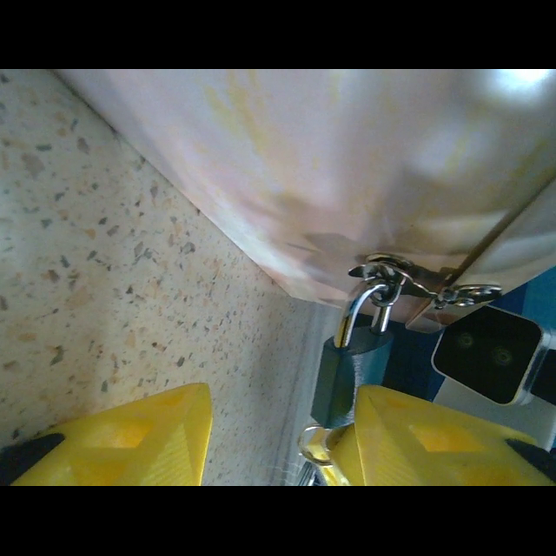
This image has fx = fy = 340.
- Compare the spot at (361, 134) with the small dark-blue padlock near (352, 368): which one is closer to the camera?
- The spot at (361, 134).
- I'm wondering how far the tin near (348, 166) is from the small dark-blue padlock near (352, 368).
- 0.058 m.
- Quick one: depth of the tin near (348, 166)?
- 0.056 m.
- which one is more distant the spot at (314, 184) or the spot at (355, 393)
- The spot at (355, 393).
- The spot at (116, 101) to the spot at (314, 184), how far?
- 0.038 m.
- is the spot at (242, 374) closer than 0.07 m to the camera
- No.
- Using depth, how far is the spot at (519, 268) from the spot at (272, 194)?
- 0.055 m.
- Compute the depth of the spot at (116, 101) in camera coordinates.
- 0.057 m.
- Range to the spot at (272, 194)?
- 0.075 m.
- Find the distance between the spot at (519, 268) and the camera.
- 0.070 m.
